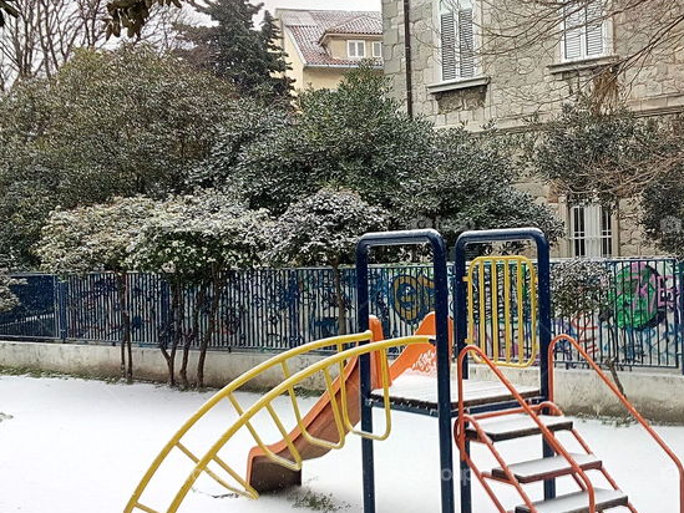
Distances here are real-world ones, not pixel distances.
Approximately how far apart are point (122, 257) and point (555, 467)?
11.3 meters

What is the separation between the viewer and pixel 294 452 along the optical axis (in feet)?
18.4

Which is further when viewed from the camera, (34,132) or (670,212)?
(34,132)

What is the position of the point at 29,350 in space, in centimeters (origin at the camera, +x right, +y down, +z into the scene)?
(-646, 197, 1952)

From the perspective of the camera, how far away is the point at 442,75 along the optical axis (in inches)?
800

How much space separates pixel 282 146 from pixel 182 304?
3.16 metres

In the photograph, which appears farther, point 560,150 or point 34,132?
point 34,132

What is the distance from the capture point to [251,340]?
48.8 feet

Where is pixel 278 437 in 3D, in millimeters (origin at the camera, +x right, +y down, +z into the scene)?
(-708, 2033, 10250)

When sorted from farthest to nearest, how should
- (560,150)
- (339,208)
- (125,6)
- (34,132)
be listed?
(34,132) > (560,150) > (339,208) > (125,6)

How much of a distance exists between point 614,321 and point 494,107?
9.51m

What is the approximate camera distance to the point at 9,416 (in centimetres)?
1322

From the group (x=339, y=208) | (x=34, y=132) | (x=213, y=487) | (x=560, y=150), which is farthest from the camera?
(x=34, y=132)

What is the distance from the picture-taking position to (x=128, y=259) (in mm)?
14233

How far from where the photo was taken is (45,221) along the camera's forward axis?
20369 millimetres

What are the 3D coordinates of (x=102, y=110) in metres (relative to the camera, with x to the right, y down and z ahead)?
(-4.74, -2.90, 18.90)

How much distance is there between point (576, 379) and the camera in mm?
10750

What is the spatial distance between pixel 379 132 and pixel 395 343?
33.9 ft

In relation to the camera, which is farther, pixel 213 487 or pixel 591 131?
pixel 591 131

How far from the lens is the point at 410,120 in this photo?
1683cm

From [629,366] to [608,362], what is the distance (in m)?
0.25

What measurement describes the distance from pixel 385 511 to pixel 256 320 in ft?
25.7

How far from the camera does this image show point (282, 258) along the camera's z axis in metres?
13.7
